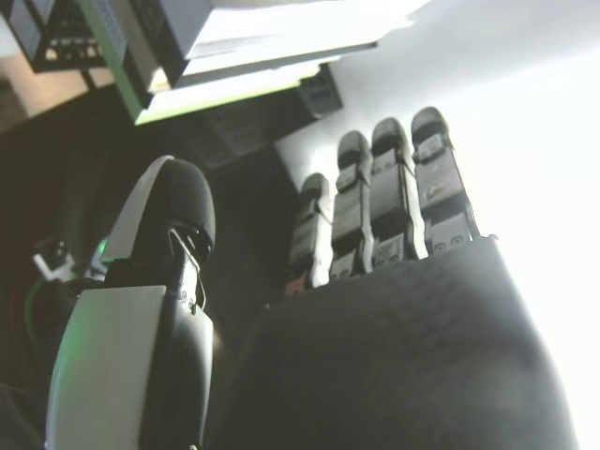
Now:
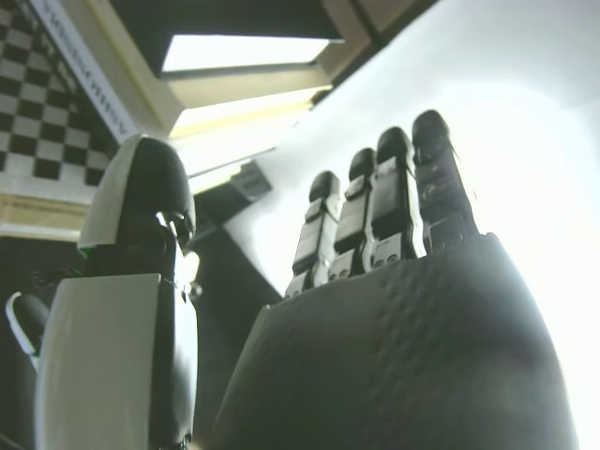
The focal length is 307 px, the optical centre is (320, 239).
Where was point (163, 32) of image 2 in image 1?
out of view
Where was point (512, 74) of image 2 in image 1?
out of view
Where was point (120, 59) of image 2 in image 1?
out of view
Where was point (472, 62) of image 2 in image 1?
out of view
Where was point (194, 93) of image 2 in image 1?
out of view
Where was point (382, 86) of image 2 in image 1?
out of view
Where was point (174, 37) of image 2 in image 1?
out of view
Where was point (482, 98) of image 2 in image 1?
out of view
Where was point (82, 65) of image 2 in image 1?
out of view
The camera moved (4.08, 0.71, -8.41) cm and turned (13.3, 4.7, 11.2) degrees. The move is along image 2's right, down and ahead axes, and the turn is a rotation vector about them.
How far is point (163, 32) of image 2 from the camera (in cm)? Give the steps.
Same point in image 1: out of view, so can't triangulate
Estimated depth ~ 16.2 cm
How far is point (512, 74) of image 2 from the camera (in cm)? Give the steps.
Same point in image 1: out of view, so can't triangulate
Estimated depth ~ 35.7 cm
